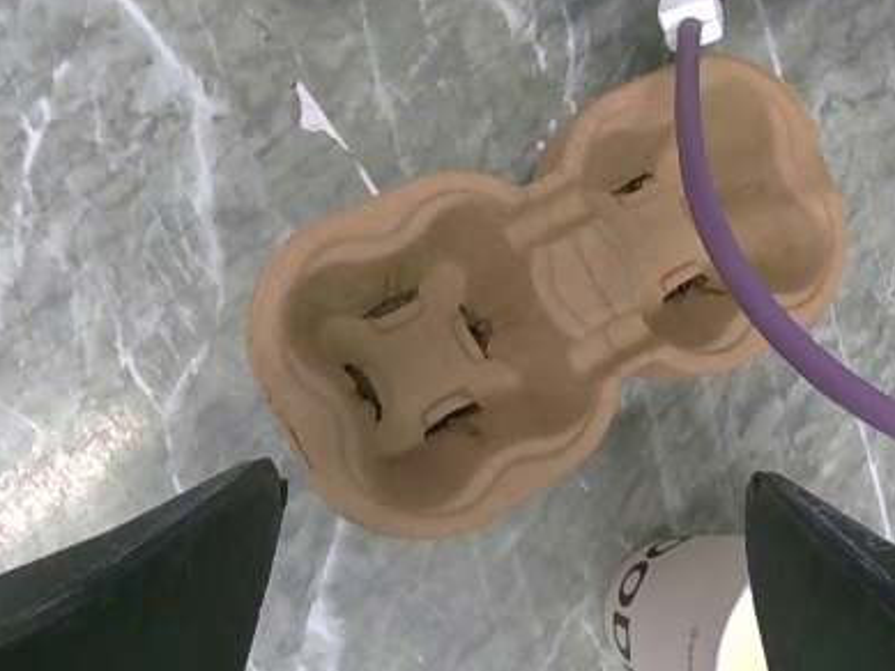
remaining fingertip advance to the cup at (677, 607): 5.3 cm.
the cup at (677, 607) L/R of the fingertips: Right.
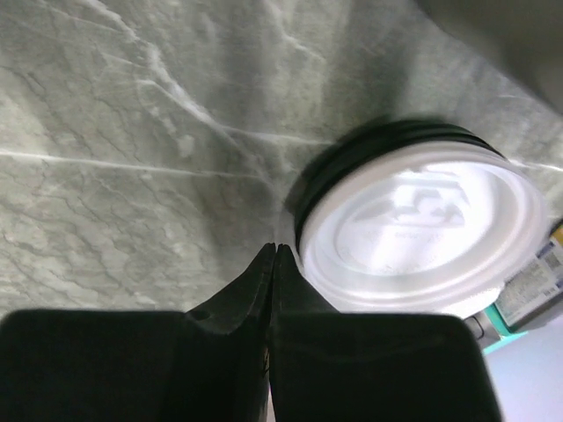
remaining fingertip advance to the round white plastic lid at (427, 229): 1.9 cm.
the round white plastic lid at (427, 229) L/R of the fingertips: Right.
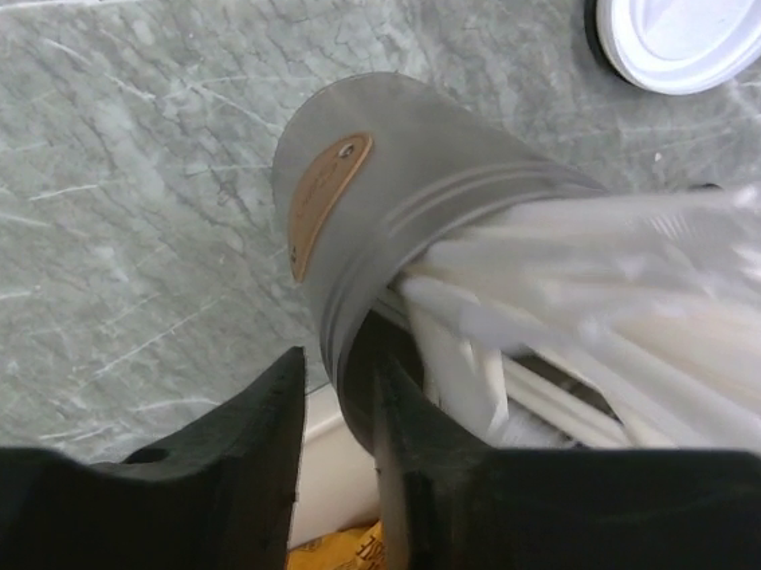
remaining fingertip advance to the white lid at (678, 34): 17.7 cm.
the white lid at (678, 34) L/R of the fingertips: Right.
